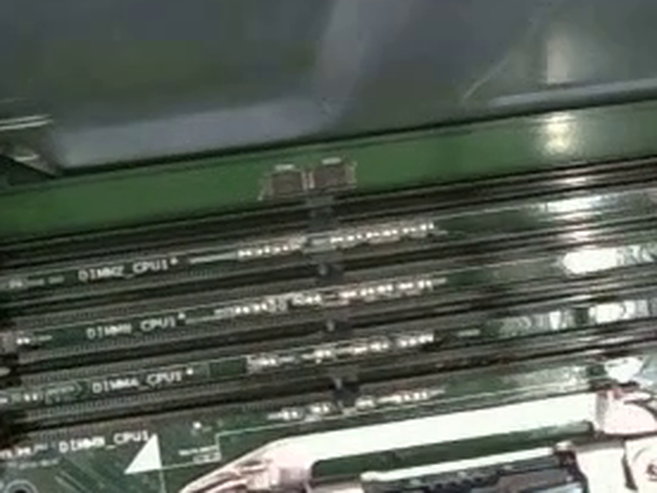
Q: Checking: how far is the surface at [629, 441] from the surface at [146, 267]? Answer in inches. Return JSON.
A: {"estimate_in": 3.6}
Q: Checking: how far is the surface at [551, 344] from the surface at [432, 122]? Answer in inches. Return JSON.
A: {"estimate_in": 1.8}
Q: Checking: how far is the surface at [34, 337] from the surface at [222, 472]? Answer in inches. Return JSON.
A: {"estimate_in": 1.6}
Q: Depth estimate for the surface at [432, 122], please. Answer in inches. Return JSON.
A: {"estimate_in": 6.9}
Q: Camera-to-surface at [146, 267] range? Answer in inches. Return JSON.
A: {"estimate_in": 6.7}
